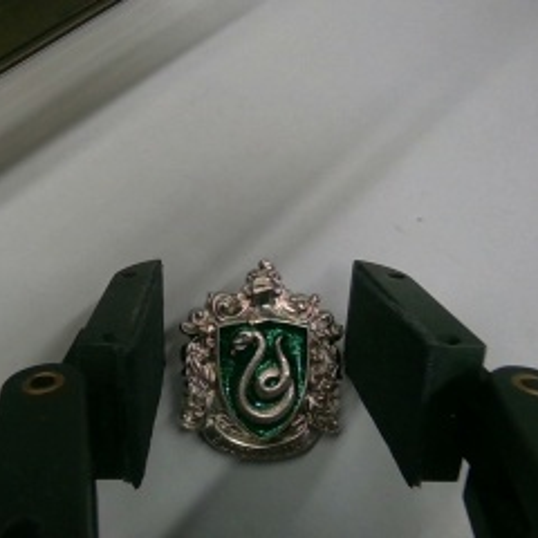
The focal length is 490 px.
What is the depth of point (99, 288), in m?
0.12
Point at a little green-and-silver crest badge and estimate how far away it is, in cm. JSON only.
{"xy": [263, 359], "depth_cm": 10.2}
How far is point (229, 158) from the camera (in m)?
0.14
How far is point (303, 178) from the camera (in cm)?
13.6
